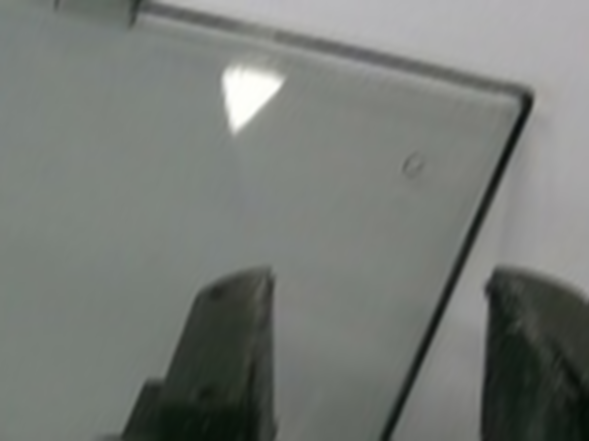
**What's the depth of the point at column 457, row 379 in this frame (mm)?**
130

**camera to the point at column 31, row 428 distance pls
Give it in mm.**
152

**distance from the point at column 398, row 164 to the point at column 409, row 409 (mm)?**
43

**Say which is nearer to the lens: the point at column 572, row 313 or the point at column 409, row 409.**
point at column 572, row 313

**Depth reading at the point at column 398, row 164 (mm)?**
143

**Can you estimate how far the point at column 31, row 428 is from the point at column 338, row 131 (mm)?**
80

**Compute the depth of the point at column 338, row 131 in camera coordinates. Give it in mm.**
149

